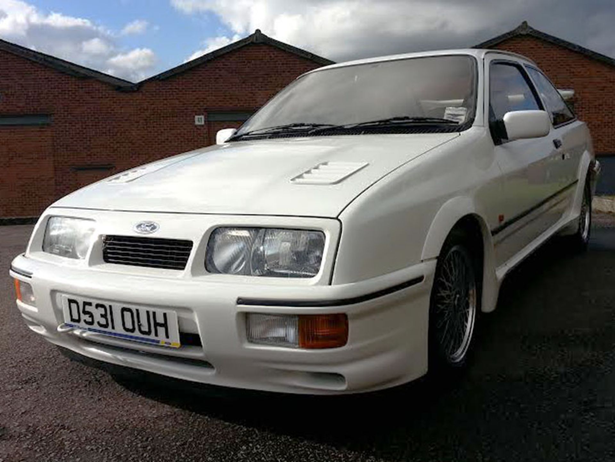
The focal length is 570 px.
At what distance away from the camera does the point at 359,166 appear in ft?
7.33

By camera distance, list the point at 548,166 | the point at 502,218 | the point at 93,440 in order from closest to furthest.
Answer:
the point at 93,440
the point at 502,218
the point at 548,166

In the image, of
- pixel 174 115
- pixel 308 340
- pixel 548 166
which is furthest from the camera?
pixel 174 115

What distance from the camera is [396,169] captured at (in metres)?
2.16

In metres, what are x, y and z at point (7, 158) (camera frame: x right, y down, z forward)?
(-7.52, -1.81, 14.36)

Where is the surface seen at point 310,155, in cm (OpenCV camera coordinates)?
(1, -33, 249)

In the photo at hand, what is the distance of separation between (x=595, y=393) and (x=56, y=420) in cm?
224

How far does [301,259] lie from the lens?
1.89 metres

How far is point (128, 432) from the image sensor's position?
7.27 feet

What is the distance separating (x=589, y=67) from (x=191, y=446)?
16.3 m

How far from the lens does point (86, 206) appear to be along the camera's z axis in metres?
2.40

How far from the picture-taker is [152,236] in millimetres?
2072

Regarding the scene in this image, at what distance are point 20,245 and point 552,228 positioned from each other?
23.5 ft

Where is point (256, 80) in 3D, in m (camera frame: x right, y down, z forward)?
(-1.34, -3.92, 14.99)

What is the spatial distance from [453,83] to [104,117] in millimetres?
13352

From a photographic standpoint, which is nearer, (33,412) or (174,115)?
(33,412)

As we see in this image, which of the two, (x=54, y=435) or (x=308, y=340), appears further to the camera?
(x=54, y=435)

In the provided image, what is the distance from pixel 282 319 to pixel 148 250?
608 millimetres

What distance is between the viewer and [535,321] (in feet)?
11.0

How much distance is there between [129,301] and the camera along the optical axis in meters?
1.99

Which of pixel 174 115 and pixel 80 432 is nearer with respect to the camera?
pixel 80 432

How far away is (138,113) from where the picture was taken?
48.8 feet

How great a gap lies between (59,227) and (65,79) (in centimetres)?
1375
